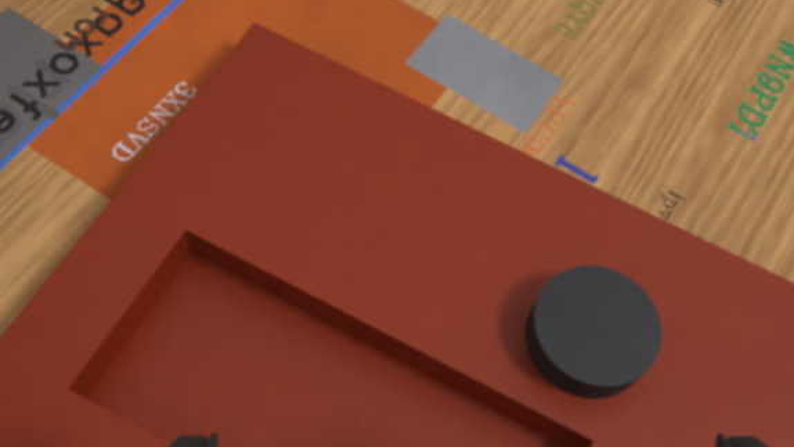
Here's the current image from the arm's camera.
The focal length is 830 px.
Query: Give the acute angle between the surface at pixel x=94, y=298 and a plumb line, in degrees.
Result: Approximately 90°.
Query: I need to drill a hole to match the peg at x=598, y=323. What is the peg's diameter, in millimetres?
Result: Approximately 34 mm.
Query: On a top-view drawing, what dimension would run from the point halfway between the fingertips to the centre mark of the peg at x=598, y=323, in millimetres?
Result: Approximately 69 mm.
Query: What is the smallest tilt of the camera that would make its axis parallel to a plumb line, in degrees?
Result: Approximately 30°.
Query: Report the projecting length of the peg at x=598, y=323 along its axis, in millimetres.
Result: Approximately 11 mm.
